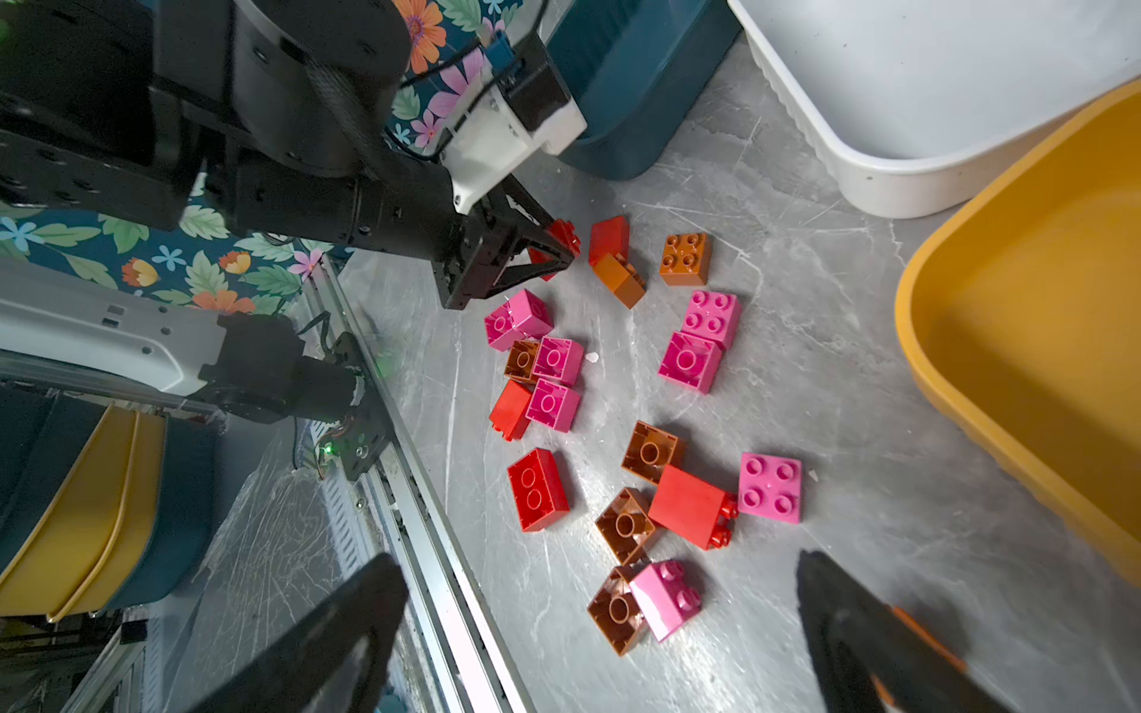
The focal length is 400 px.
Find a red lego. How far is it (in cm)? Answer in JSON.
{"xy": [691, 508], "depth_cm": 23.0}
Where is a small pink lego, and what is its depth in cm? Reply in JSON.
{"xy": [770, 476], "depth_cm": 22.5}
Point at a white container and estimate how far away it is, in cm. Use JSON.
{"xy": [924, 90], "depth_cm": 26.4}
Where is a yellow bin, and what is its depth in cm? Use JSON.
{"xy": [1020, 288], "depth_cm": 20.7}
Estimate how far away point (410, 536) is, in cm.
37.6
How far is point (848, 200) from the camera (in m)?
0.270
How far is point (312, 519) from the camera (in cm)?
46.1
